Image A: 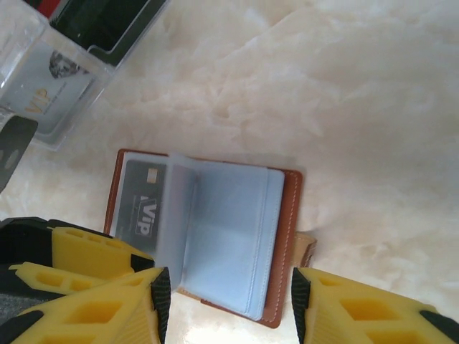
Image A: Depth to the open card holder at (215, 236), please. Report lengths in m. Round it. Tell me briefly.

Somewhere near 0.20 m.

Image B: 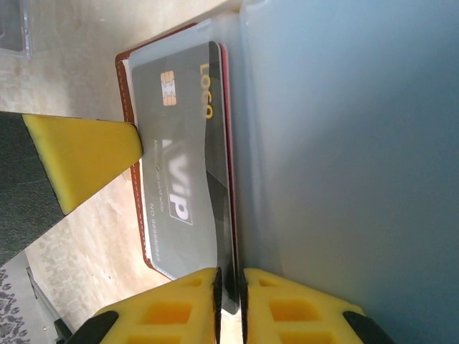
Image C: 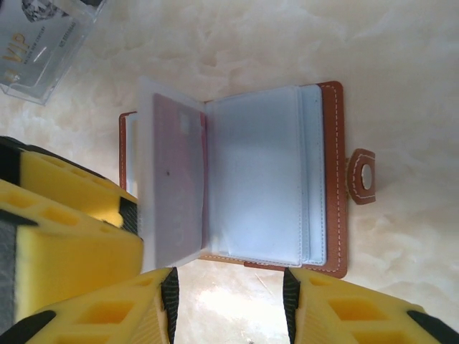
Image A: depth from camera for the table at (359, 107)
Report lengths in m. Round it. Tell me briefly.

Looks like 0.18 m.

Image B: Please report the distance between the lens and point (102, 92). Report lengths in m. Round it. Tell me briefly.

That's 0.15 m.

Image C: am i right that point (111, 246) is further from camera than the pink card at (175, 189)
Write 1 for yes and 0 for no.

0

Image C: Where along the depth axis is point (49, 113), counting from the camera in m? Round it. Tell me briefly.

The camera is 0.26 m from point (49, 113).

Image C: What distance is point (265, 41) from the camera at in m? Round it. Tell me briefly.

That's 0.17 m.

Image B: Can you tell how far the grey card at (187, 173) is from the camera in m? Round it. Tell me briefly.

Its depth is about 0.10 m.

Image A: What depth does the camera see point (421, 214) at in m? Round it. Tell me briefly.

About 0.16 m from the camera.

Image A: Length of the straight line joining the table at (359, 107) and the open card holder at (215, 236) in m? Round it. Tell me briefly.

Close to 0.13 m.

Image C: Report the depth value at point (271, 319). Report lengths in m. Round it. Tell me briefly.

The camera is 0.17 m from point (271, 319).

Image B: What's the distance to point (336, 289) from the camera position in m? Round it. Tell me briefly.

The camera is 0.08 m from point (336, 289).

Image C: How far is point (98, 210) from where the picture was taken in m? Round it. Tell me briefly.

Somewhere near 0.13 m.

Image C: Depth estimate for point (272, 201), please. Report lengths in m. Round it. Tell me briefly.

That's 0.16 m.

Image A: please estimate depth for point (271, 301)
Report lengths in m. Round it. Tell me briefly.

Estimated at 0.18 m.

